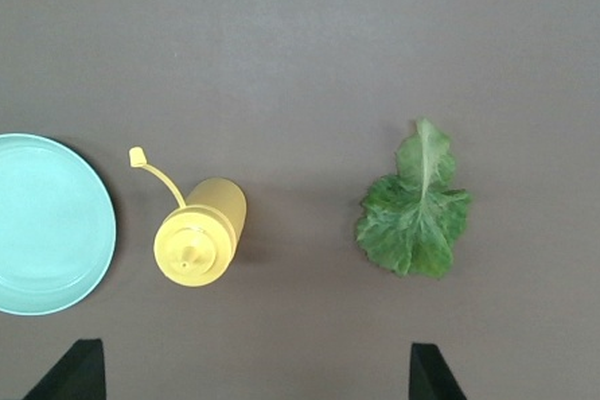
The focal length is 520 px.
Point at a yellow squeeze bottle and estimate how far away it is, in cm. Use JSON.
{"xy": [199, 232], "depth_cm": 39.6}
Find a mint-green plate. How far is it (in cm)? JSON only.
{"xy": [20, 225], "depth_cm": 56.6}
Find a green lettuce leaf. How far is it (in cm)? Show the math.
Location: (415, 225)
Opposite edges: (389, 269), (450, 138)
Size in the image = √((450 - 389)² + (269 - 138)²) = 145 px
Physical size ≈ 15.5 cm
Depth = focal length × physical size / size in the image = 520 × 15.5 / 145 = 55.6 cm
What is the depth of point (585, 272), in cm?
57.5
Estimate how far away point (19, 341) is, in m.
0.593
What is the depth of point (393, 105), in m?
0.553
